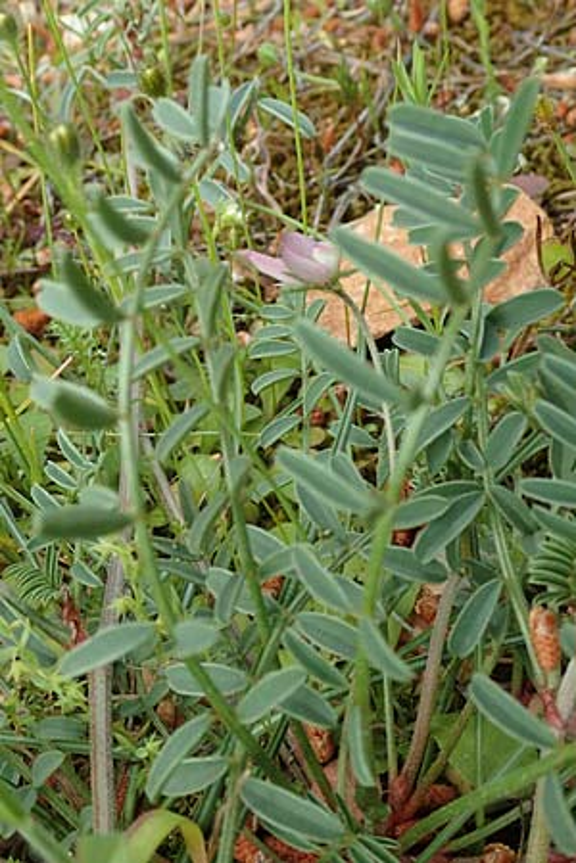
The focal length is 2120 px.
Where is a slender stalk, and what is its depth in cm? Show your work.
Location: (429, 683)
Opposite edges: (406, 794), (454, 574)
Size in the image = √((454 - 406)² + (794 - 574)²) = 225 px
Physical size ≈ 3.7 cm
Distance from the camera = focal length · physical size / size in the image = 2120 · 3.7 / 225 = 34.9 cm
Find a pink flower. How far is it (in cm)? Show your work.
Location: (298, 261)
Opposite edges: (242, 257), (338, 261)
Size in the image = √((338 - 242)² + (261 - 257)²) = 96 px
Physical size ≈ 1.6 cm
Distance from the camera = focal length · physical size / size in the image = 2120 · 1.6 / 96 = 35.3 cm
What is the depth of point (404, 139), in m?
0.30
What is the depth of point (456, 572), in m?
0.34
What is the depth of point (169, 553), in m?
0.35
